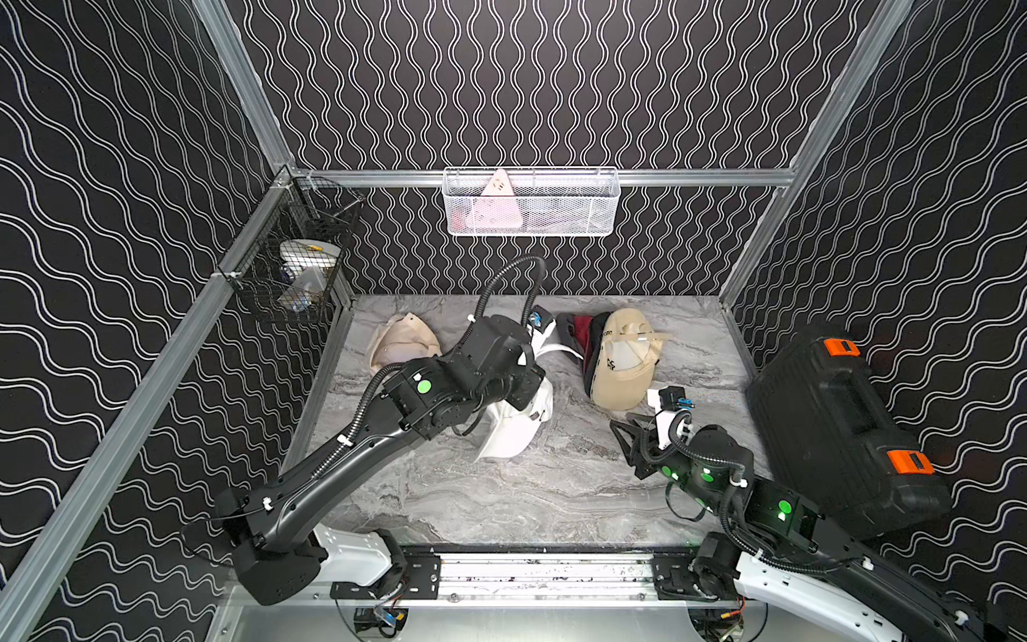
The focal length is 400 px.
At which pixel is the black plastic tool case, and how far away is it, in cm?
(820, 403), 75.6 cm
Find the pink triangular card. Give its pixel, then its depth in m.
(491, 213), 0.894 m
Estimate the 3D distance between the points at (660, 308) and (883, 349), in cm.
55.1
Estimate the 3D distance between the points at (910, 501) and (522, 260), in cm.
68.2
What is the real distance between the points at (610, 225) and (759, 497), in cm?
64.2
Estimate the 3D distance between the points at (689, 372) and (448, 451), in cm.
65.7
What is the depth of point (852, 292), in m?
1.164
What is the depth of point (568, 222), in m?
0.912
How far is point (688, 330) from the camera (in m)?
1.172
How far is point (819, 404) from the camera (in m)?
0.758
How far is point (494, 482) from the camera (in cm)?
88.1
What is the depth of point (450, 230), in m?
0.943
